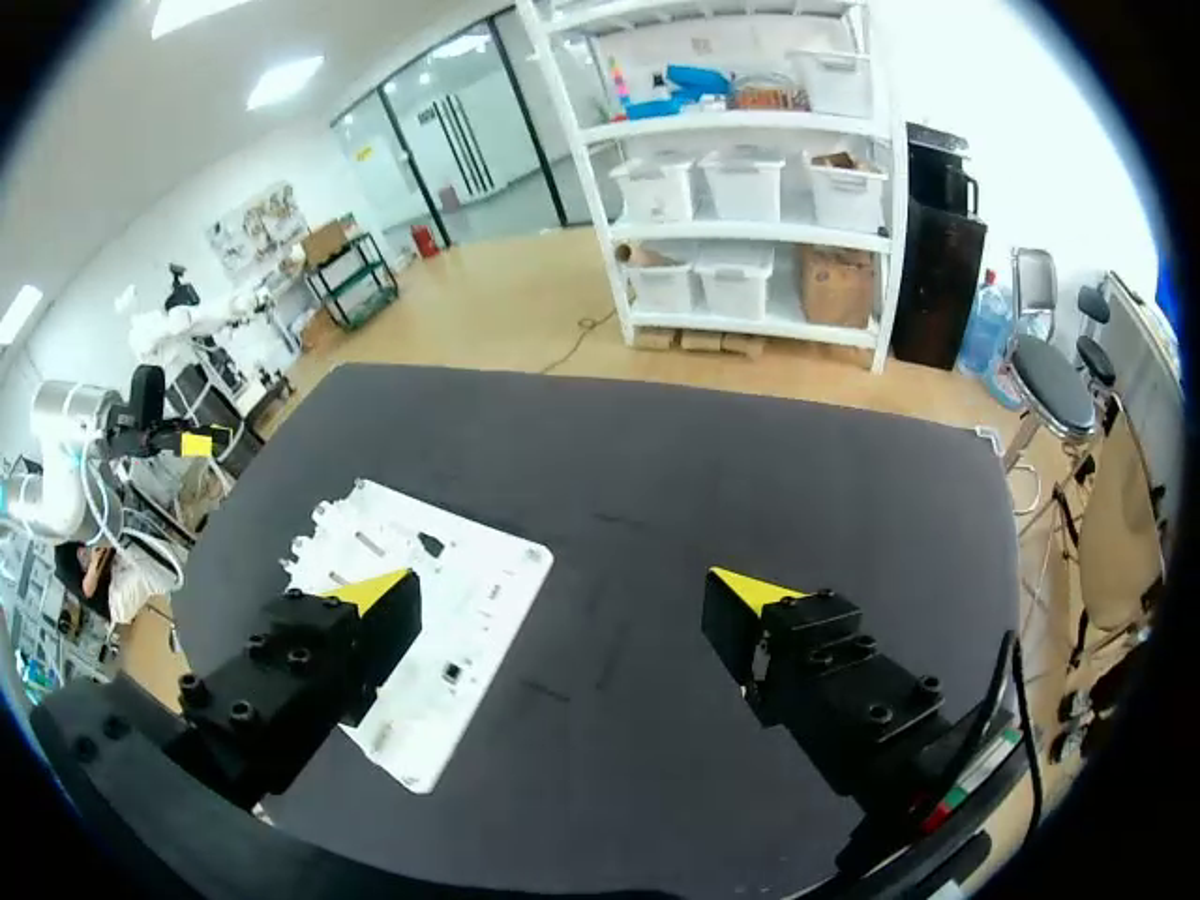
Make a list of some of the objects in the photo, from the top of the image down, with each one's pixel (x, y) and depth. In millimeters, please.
- blue plastic object: [672, 105], 871 mm
- white plastic bin: [743, 180], 970 mm
- white plastic bin: [657, 188], 1107 mm
- white plastic bin: [844, 199], 830 mm
- cardboard box: [332, 237], 2294 mm
- white plastic bin: [734, 276], 1233 mm
- cardboard box: [837, 285], 1072 mm
- white plastic bin: [668, 287], 1398 mm
- white storage shelf: [784, 319], 1275 mm
- cardboard box: [321, 329], 2805 mm
- white plastic panel: [479, 584], 333 mm

